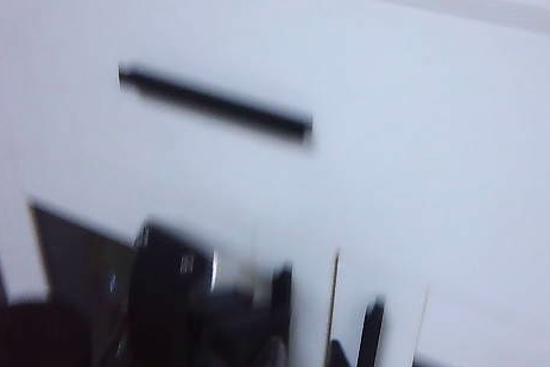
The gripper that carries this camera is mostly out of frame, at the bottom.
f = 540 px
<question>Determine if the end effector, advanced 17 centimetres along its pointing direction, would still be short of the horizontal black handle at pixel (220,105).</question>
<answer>Yes</answer>
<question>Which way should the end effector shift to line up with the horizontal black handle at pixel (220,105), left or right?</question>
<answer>Left</answer>
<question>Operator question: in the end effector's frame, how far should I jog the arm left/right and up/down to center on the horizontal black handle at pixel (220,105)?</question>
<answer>8.6 centimetres to the left / 9.0 centimetres down</answer>
